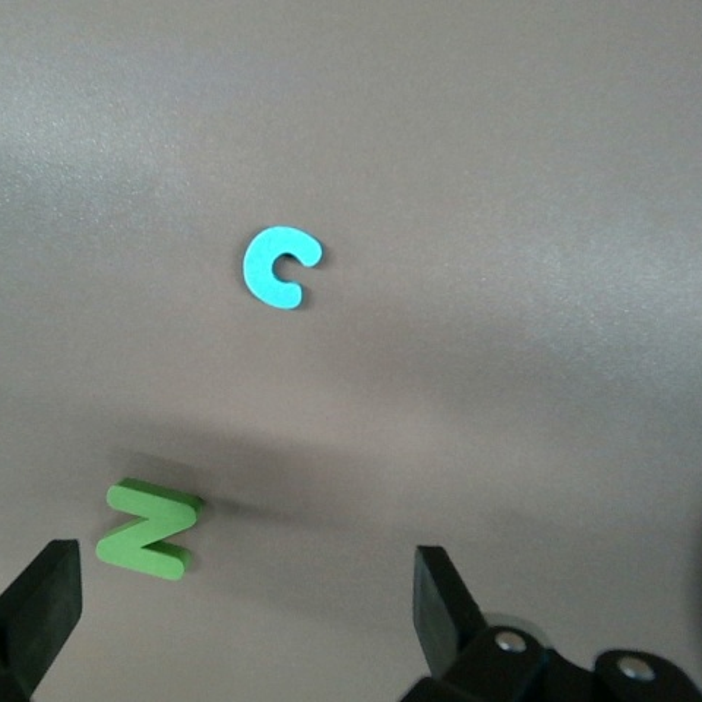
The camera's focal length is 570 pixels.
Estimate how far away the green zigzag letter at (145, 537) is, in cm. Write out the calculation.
Physical size ≈ 3.0 cm
Edge pixels: (137, 569), (159, 487)
Apparent size = √((159 − 137)² + (569 − 487)²) = 85 px
Depth = focal length × physical size / apparent size = 570 × 3.0 / 85 = 20.1 cm
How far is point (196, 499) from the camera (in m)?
0.198
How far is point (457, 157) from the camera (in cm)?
17.3
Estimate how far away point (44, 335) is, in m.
0.192
